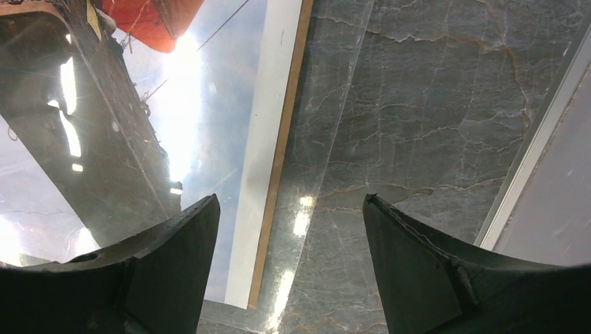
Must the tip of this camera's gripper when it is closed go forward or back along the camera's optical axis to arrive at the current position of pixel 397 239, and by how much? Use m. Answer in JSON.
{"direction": "back", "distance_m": 0.049}

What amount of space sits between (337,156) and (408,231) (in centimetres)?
7.8

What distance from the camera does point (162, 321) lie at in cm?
8.5

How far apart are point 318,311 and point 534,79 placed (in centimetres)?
18.6

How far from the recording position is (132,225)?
0.633 feet

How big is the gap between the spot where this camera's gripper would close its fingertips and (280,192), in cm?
3.0

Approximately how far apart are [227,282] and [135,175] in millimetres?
91

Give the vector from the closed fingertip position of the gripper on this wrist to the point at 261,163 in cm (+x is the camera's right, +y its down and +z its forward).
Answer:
(-1.7, -1.9, 2.0)

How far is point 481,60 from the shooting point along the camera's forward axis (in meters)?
0.144

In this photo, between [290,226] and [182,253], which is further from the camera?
[290,226]

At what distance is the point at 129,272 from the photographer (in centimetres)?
6.8

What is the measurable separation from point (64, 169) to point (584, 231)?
30.6 centimetres

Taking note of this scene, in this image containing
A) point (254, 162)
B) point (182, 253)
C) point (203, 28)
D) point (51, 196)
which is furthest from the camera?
point (51, 196)

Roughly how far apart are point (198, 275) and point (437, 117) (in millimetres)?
136

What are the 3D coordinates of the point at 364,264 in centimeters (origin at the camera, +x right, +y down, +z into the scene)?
(4.5, 6.1, 19.2)

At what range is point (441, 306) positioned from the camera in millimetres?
71

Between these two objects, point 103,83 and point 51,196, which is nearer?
point 103,83

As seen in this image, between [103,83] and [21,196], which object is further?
[21,196]

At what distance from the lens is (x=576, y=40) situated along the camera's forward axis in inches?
5.41

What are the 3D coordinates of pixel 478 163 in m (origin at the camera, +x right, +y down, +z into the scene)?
(0.100, -0.002, 0.161)

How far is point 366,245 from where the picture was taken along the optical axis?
18.7 cm

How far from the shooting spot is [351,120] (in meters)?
0.160

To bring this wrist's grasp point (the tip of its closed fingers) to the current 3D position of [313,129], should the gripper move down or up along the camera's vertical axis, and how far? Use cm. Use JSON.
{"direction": "up", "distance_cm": 3.8}

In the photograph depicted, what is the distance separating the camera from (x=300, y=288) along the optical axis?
0.669 feet

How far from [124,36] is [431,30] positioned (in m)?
0.153

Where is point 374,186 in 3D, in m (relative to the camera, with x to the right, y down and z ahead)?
(0.046, 0.011, 0.172)

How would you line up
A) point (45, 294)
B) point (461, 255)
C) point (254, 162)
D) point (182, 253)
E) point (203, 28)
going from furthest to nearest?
point (254, 162), point (203, 28), point (182, 253), point (461, 255), point (45, 294)
